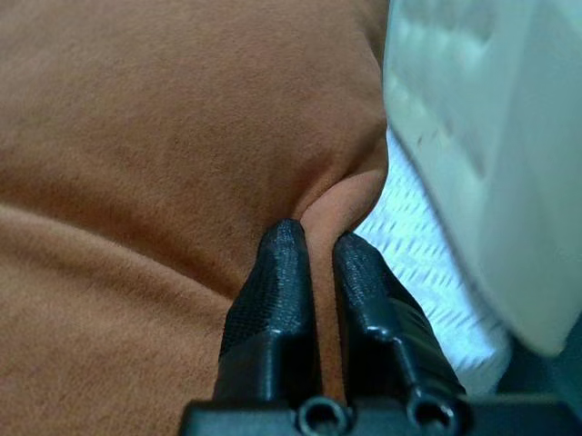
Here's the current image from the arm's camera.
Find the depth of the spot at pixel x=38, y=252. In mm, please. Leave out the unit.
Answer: 86
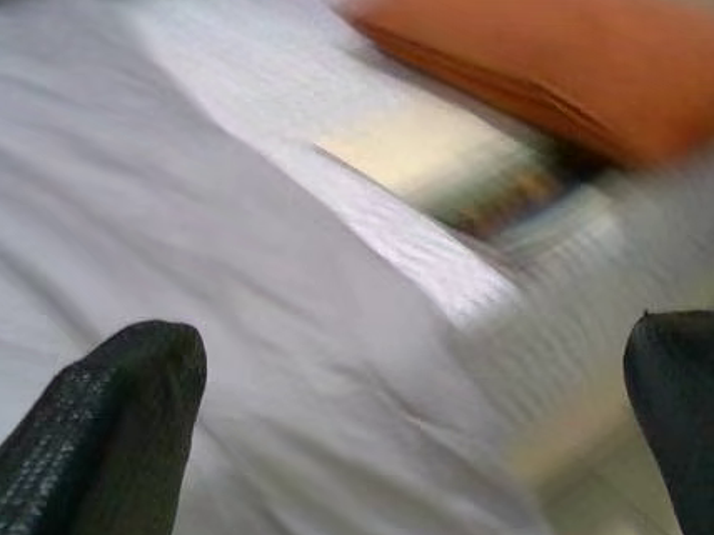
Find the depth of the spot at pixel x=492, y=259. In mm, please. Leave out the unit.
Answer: 562
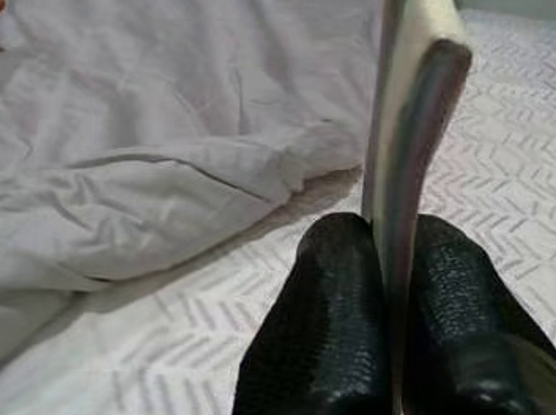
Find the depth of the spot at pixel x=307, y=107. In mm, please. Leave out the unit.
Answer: 688
